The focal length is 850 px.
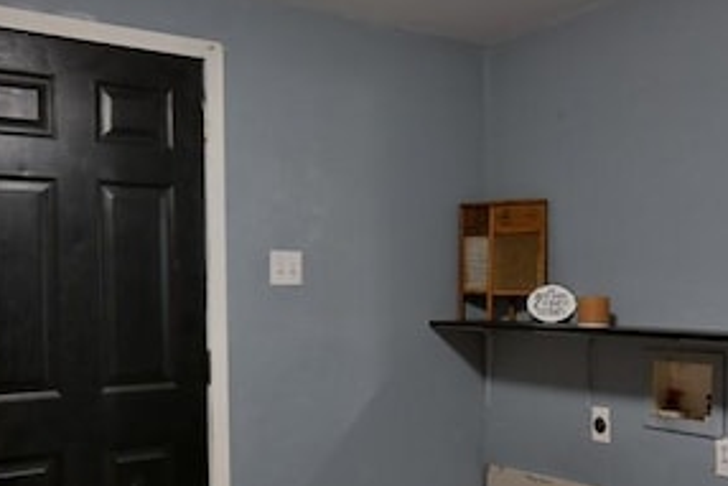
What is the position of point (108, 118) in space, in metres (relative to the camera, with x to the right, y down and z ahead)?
(-0.76, -0.37, 2.56)

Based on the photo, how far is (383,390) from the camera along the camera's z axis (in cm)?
307

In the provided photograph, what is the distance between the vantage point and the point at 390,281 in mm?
3107

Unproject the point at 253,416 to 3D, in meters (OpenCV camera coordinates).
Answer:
(-0.36, 0.57, 2.77)

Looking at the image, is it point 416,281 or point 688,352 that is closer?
point 688,352

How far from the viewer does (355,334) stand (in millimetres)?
3012

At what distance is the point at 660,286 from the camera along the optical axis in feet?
8.78

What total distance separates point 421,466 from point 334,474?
15.0 inches

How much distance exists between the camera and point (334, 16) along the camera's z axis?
3.01 metres

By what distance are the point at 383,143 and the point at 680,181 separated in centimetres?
105

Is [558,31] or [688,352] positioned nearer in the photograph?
[688,352]

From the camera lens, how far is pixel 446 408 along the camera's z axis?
10.6 feet

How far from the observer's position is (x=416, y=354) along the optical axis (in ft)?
10.4

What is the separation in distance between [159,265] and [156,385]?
37 cm

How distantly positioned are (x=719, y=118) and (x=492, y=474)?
61.3 inches

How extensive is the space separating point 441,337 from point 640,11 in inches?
52.6

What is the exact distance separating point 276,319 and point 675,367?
1.29m

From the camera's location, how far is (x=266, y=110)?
2850 mm

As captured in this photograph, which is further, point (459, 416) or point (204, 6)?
point (459, 416)

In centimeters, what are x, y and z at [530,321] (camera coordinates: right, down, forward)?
(59, 28, 295)

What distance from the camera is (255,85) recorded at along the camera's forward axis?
2834mm
